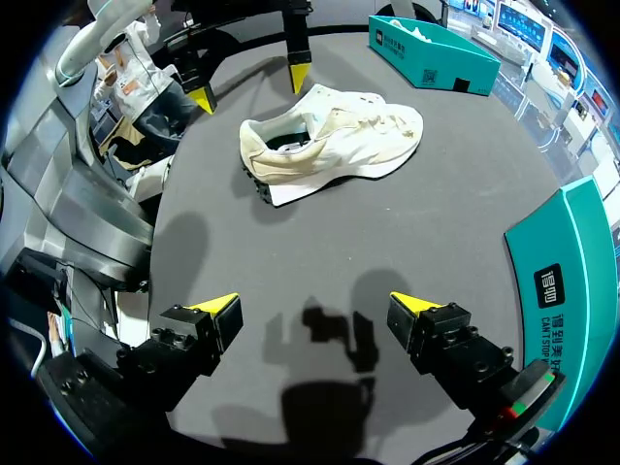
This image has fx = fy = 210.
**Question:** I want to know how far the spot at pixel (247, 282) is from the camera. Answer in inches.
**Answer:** 10.3 inches.

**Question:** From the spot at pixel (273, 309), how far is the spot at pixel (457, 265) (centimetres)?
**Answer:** 25.0 centimetres.

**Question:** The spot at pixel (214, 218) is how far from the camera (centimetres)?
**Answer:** 30.8 centimetres.

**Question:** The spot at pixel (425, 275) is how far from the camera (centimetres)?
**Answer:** 22.8 centimetres.

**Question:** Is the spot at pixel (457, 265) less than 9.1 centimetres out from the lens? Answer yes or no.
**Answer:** No.

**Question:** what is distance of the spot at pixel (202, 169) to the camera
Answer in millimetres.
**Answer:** 359 millimetres.

